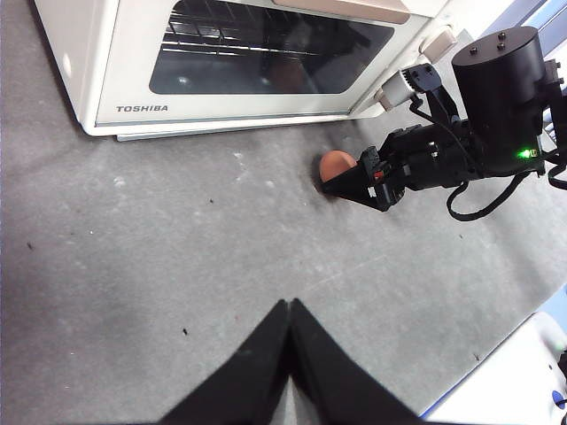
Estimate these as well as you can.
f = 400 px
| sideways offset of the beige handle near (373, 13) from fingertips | 6 cm to the right |
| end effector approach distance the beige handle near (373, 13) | 22 cm |
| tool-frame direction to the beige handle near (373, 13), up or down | up |
